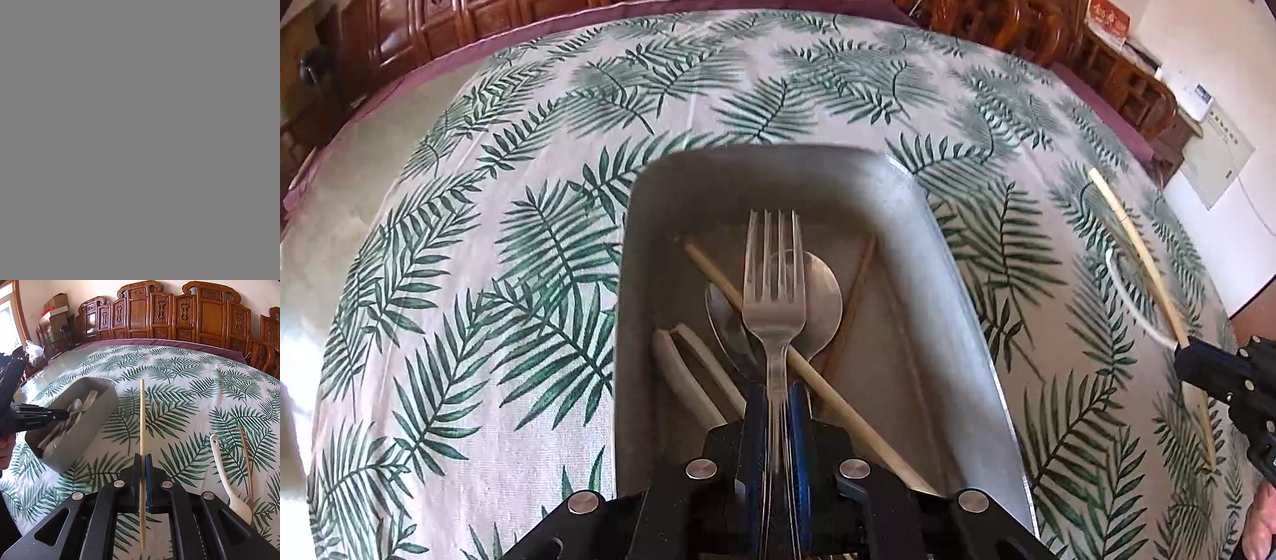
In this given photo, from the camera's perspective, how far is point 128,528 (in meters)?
0.128

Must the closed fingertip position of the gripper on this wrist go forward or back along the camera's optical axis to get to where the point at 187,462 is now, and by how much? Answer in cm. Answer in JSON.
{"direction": "forward", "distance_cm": 5.3}

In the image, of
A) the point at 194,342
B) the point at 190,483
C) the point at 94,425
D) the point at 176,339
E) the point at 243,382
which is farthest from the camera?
the point at 176,339

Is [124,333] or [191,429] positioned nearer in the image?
[191,429]

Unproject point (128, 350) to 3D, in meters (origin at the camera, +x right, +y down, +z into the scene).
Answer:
(-0.054, -0.327, 0.558)

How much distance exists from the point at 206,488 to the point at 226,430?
118mm

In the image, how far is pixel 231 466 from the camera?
162mm

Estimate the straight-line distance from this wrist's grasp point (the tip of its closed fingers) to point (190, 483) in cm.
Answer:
8.6

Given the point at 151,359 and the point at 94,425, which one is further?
the point at 151,359

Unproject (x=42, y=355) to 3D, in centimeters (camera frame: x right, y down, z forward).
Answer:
(-131.8, -89.4, 127.3)

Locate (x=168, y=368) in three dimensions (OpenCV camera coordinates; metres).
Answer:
(0.089, -0.161, 0.381)

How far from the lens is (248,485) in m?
0.133

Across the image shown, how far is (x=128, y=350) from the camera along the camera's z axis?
548 mm

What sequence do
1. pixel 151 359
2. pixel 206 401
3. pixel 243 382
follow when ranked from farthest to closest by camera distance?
1. pixel 151 359
2. pixel 243 382
3. pixel 206 401

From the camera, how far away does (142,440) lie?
13.5 centimetres

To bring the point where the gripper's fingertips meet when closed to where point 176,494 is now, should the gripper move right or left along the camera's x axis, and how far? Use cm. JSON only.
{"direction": "right", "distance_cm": 1.8}

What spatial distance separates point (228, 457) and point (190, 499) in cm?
15.6

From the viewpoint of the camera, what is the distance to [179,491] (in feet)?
0.228

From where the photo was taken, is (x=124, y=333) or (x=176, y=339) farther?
(x=124, y=333)

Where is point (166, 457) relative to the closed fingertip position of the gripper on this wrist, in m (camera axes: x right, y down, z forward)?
(0.036, 0.015, 0.065)

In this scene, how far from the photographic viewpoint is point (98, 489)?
0.554ft

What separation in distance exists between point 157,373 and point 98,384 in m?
0.174

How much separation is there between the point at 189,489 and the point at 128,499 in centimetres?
12.2

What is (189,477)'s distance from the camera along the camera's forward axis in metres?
0.165

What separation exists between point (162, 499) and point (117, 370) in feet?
1.353

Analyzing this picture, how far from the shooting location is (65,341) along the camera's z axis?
137.4 cm
